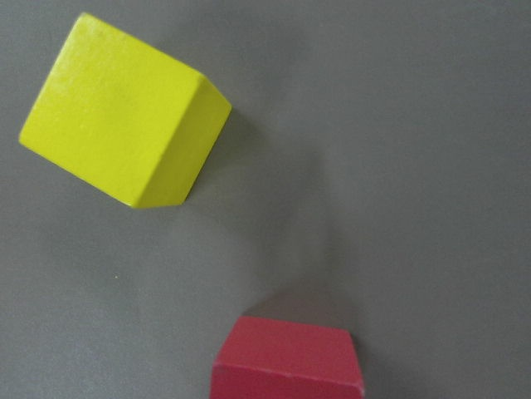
Find the true width of the yellow block at (124, 115). Give it in cm.

6.7 centimeters

